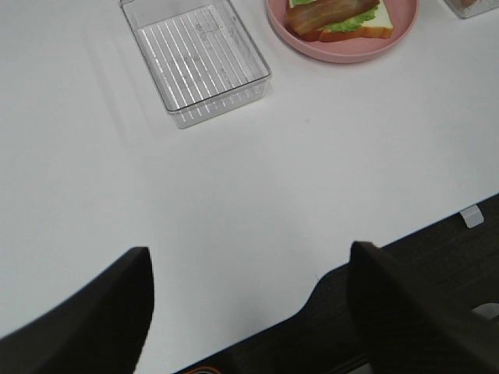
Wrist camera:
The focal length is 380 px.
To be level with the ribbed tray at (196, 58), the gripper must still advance 439 mm.
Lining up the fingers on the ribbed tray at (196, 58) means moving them 64 mm left and 28 mm up.
